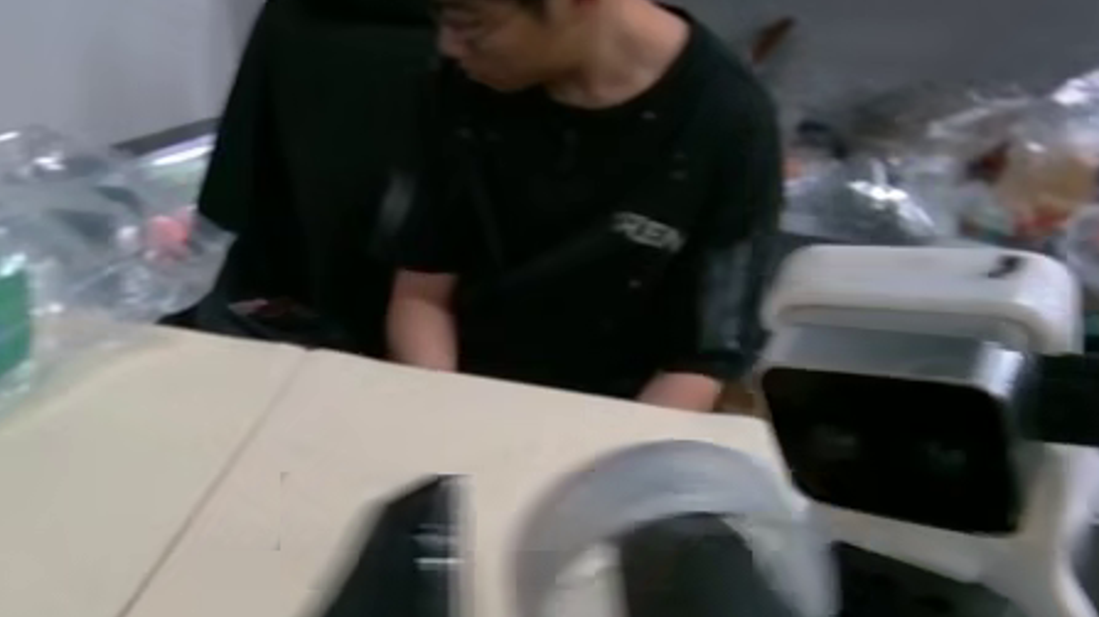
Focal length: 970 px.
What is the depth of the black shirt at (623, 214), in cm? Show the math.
Real size ≈ 36.9 cm
Endpoints: (399, 249), (781, 190)
Size in the image = √((781 - 399)² + (249 - 190)²) = 387 px
Depth = focal length × real size / size in the image = 970 × 36.9 / 387 = 92.5 cm
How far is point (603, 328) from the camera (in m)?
0.95
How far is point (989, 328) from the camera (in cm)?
14.7
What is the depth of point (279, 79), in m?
1.00
